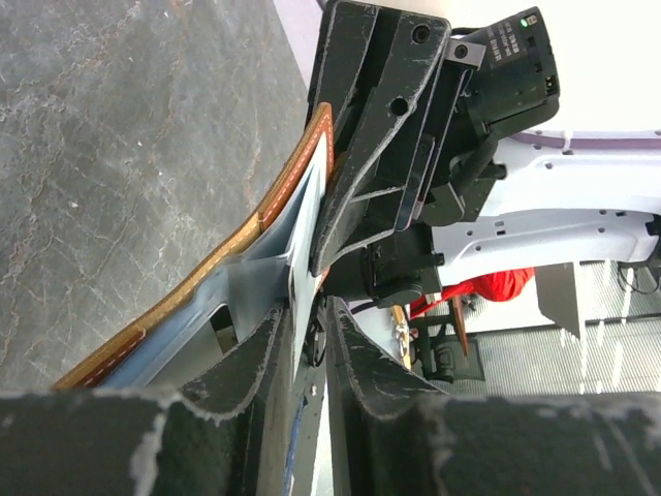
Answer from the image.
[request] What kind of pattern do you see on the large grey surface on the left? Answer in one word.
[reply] Veined
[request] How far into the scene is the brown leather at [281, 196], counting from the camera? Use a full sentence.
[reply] Seen from the camera, the brown leather at [281, 196] lies at a depth of 0.146 meters.
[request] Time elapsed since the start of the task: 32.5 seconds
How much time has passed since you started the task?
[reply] 32.5 seconds have passed since I started the task.
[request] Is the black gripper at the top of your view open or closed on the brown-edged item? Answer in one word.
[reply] Closed
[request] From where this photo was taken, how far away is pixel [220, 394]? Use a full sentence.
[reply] The camera is separated from pixel [220, 394] by 0.072 meters.
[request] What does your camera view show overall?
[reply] A black robotic gripper is holding the brown edge of a grey item with pale material inside, with white metal structures and a bright red object in the background.
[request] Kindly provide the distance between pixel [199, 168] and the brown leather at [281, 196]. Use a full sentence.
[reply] In the real scene, pixel [199, 168] and the brown leather at [281, 196] are separated by 0.219 meters, point to point.
